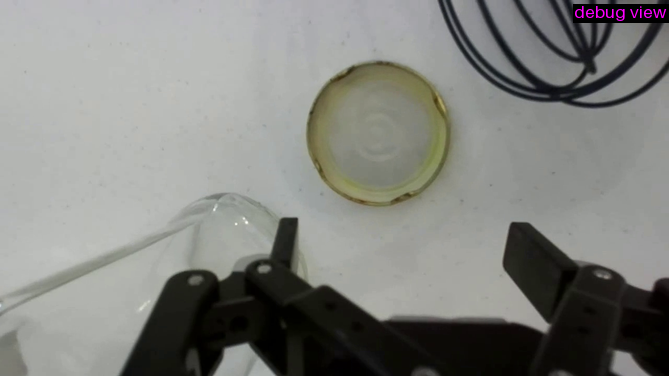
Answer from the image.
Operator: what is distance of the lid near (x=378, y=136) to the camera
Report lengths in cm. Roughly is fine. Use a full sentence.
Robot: Along the camera's viewing axis, the lid near (x=378, y=136) is 18 cm out.
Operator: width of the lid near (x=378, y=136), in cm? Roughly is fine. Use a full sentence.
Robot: The width of the lid near (x=378, y=136) is 7 cm.
